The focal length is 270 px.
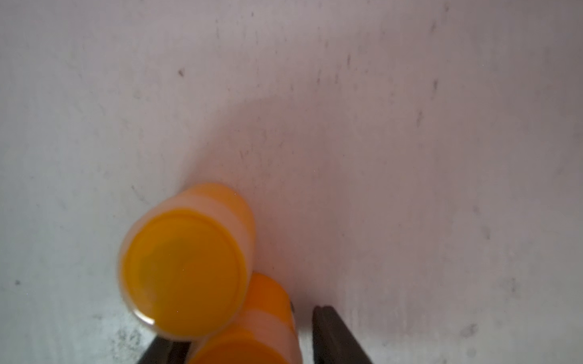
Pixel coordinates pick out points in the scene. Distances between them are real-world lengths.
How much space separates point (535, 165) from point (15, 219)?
0.190 metres

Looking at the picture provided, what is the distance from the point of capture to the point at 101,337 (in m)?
0.101

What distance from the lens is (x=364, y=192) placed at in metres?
0.101

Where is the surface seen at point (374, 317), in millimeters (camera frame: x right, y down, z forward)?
(30, 48, 109)

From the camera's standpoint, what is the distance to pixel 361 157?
9.9 centimetres

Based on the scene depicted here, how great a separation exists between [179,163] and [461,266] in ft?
0.358

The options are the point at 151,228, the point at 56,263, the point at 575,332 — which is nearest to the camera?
the point at 151,228

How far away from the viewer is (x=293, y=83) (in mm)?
93

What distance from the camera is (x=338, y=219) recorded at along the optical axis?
102 millimetres

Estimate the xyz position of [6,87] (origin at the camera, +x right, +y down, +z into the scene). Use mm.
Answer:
(-102, -32, 83)

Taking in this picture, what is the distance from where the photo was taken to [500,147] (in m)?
0.103

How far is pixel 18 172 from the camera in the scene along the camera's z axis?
0.087 metres

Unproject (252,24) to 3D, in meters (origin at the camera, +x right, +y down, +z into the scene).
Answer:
(-0.014, -0.050, 0.089)

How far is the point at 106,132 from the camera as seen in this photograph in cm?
8.8

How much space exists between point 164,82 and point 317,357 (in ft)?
0.335

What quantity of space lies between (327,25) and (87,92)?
87 millimetres

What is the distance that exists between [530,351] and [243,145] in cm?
12.9

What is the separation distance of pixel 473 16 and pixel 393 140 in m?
0.045

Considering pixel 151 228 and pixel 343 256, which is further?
pixel 343 256

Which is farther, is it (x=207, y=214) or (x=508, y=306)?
(x=508, y=306)

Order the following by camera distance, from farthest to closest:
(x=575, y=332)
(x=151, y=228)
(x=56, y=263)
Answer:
(x=575, y=332)
(x=56, y=263)
(x=151, y=228)

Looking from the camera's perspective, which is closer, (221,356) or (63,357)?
(221,356)

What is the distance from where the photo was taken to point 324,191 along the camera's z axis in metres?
0.100
